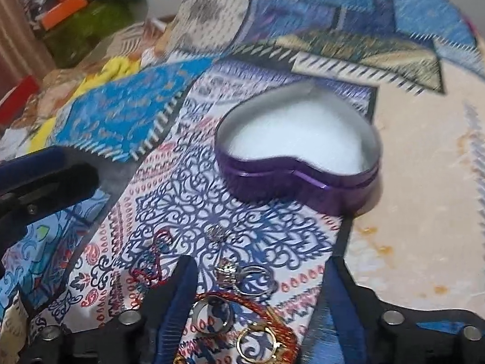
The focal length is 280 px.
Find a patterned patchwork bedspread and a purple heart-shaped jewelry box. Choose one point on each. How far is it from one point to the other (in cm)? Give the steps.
Patterned patchwork bedspread: at (472, 224), depth ≈ 14.6 cm
Purple heart-shaped jewelry box: at (301, 173), depth ≈ 15.2 cm
Offset in the image plane ≈ 12.3 cm
Depth offset = 15.2 − 14.6 = 0.6 cm
Distance = √(offset in the image plane² + depth offset²) = √(12.3² + 0.6²) = 12.3 cm
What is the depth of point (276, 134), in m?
0.179
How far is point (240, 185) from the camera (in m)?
0.166
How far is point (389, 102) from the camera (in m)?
0.220
